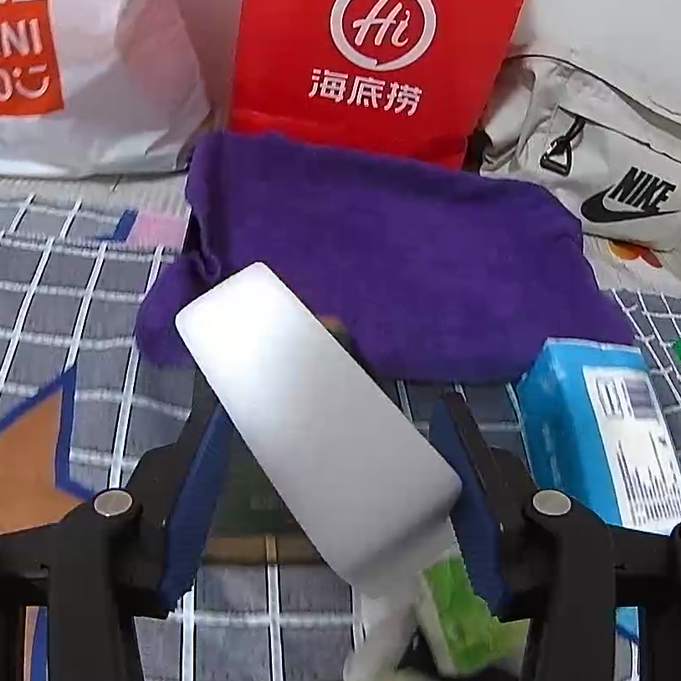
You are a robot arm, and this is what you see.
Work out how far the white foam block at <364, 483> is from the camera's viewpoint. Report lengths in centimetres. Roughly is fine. 9 centimetres.
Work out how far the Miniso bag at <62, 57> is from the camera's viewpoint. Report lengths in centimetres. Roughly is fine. 29 centimetres.
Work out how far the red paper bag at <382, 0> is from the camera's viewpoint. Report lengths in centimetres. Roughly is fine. 36 centimetres.
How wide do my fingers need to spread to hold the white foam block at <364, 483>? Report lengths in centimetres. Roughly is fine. 3 centimetres.
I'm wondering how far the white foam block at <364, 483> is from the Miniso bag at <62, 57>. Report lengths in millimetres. 327 millimetres.
